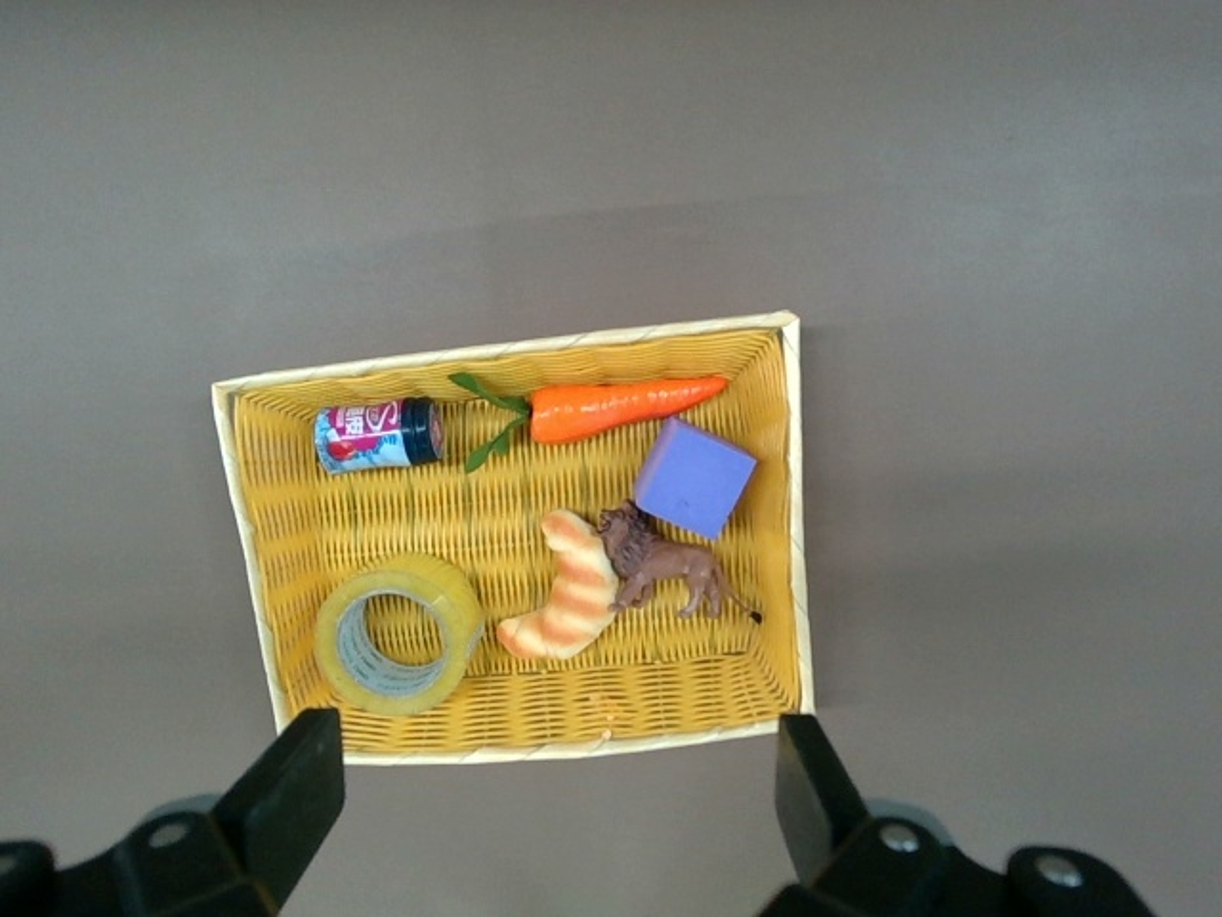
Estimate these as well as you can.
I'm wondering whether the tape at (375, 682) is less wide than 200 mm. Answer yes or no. yes
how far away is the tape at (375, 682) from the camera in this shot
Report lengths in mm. 544 mm
